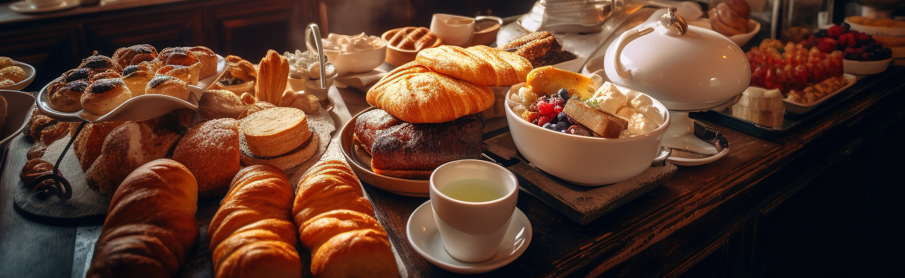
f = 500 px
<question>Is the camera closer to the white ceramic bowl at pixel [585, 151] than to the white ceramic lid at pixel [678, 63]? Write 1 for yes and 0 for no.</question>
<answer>1</answer>
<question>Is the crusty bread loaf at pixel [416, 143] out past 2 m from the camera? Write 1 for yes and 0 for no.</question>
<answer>0</answer>
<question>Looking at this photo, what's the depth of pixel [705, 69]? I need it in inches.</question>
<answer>27.4 in</answer>
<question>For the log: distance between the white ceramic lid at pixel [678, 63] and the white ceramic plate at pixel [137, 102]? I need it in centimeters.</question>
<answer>72.0 cm</answer>
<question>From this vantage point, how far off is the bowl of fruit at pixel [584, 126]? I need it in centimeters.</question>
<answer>58.9 cm</answer>
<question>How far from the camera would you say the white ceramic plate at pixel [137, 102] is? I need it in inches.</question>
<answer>24.8 in</answer>
